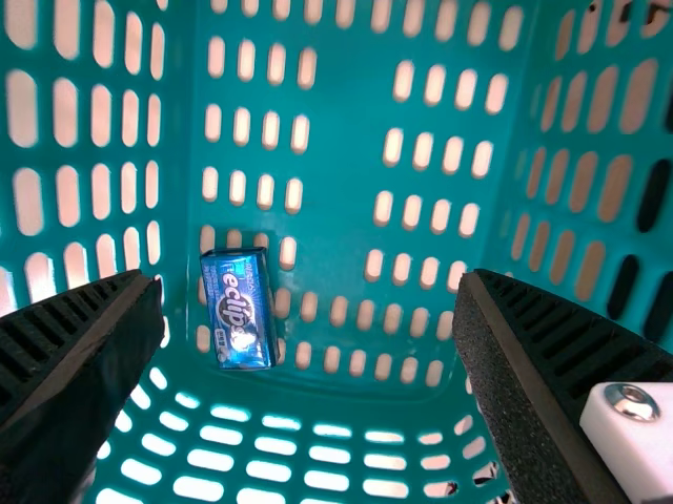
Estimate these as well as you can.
### is point (484, 267) further away than 0.4 metres from cam
Write 1 for yes and 0 for no.
0

### Which of point (545, 469) and point (271, 340) is the camera farther from? Tell me briefly.
Seen from the camera, of point (545, 469) and point (271, 340) the further one is point (271, 340).

### What is the Euclidean distance between point (484, 267) and point (271, 340)? Tell me briefly.
The actual distance between point (484, 267) and point (271, 340) is close to 0.143 metres.

### What is the depth value of point (579, 151)? Tell me briefly.
The range from the camera to point (579, 151) is 0.182 metres.

### I'd like the distance from the camera to point (554, 249). Tell me briefly.
Seen from the camera, point (554, 249) lies at a depth of 0.192 metres.

### i need the depth for point (212, 372)
Tell me briefly.
Point (212, 372) lies at roughly 0.293 metres from the camera.

### is the camera less than 0.44 metres away from point (256, 461)
Write 1 for yes and 0 for no.
1

### How long would a straight line from point (554, 249) to point (579, 151) be? Tell me briefly.
Straight-line distance, point (554, 249) to point (579, 151): 0.045 metres.

